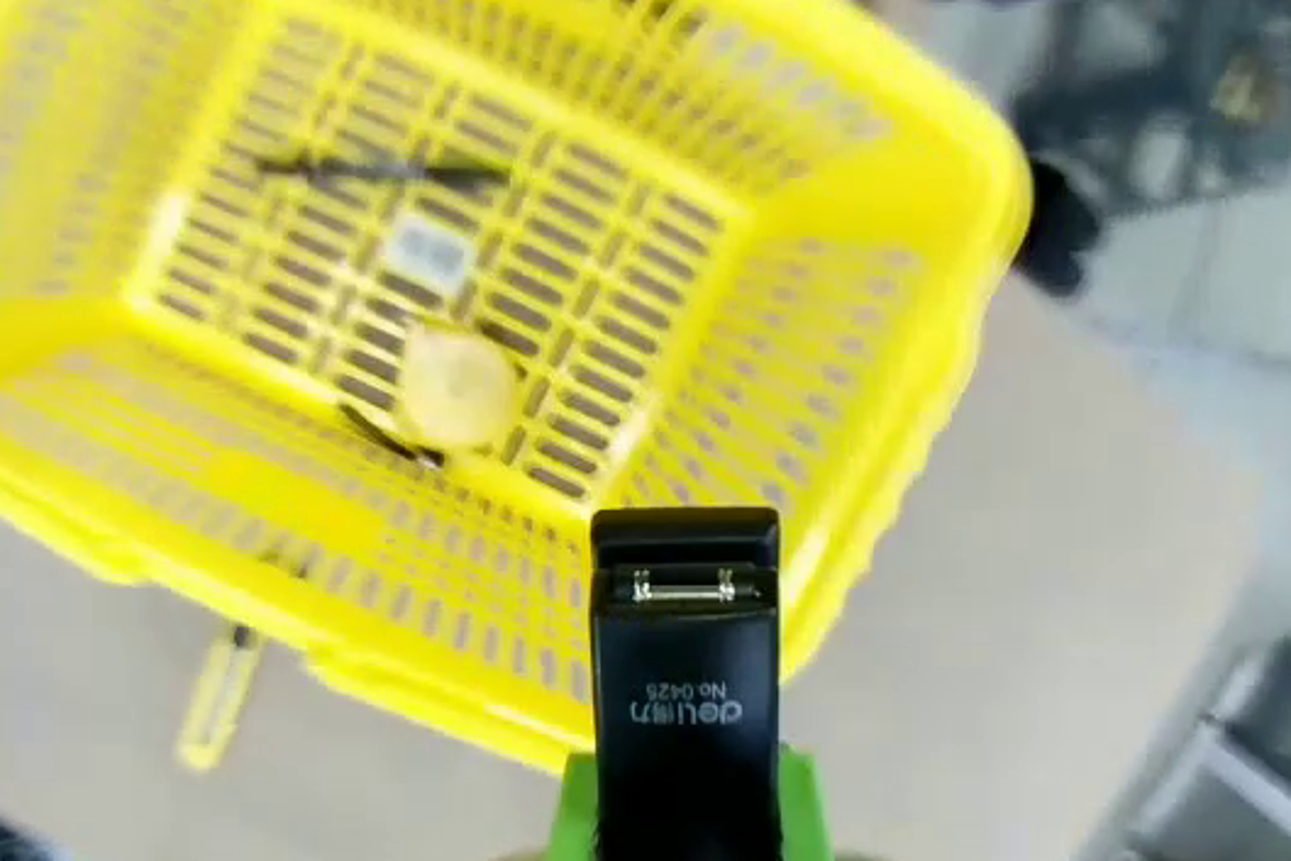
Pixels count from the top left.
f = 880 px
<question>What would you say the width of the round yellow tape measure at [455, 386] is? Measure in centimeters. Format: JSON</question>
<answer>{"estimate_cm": 5.8}</answer>
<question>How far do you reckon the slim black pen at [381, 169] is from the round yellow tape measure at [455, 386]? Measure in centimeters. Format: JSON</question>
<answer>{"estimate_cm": 11.4}</answer>
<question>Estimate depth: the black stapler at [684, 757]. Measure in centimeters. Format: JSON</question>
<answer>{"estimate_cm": 12.1}</answer>
